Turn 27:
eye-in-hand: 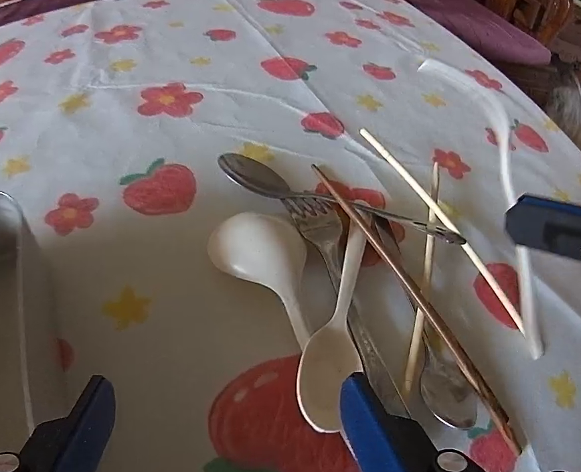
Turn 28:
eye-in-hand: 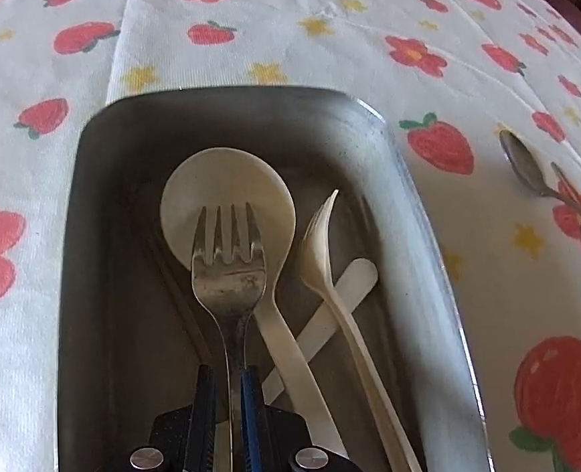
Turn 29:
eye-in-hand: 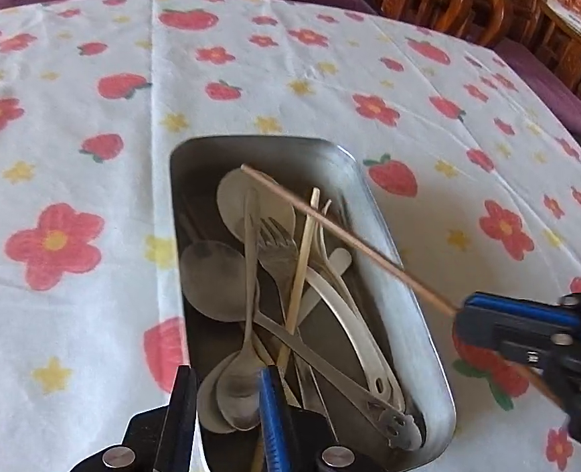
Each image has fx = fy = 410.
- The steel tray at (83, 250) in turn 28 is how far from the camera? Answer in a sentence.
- In camera coordinates, the steel tray at (83, 250) in turn 28 has a depth of 0.128 m.
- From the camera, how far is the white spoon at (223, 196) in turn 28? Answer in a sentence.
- The white spoon at (223, 196) in turn 28 lies at roughly 0.164 m from the camera.
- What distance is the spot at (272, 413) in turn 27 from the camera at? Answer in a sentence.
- Measured from the camera, the spot at (272, 413) in turn 27 is 0.182 m away.
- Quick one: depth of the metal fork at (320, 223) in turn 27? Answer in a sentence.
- The z-distance from the camera to the metal fork at (320, 223) in turn 27 is 0.238 m.
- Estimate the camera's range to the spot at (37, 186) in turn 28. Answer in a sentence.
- Relative to the camera, the spot at (37, 186) in turn 28 sits at a depth of 0.185 m.
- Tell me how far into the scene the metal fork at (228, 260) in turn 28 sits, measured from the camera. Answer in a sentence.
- The image puts the metal fork at (228, 260) in turn 28 at a depth of 0.142 m.
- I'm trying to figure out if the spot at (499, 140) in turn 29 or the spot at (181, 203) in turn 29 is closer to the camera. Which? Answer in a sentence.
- Between the spot at (499, 140) in turn 29 and the spot at (181, 203) in turn 29, the one more in the foreground is the spot at (181, 203) in turn 29.
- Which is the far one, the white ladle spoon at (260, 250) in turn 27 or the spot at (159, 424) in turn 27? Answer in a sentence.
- Between the white ladle spoon at (260, 250) in turn 27 and the spot at (159, 424) in turn 27, the greater distance from the camera belongs to the white ladle spoon at (260, 250) in turn 27.
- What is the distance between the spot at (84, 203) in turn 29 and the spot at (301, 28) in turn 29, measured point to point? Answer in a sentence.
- The spot at (84, 203) in turn 29 and the spot at (301, 28) in turn 29 are 0.419 m apart.
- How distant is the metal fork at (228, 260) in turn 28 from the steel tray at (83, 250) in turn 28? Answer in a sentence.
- Taking depth into account, the steel tray at (83, 250) in turn 28 and the metal fork at (228, 260) in turn 28 are 0.051 m apart.
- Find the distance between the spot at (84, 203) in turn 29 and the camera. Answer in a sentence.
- Measured from the camera, the spot at (84, 203) in turn 29 is 0.265 m away.
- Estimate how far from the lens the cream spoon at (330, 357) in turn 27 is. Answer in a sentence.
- Judging by eye, the cream spoon at (330, 357) in turn 27 is 0.193 m from the camera.
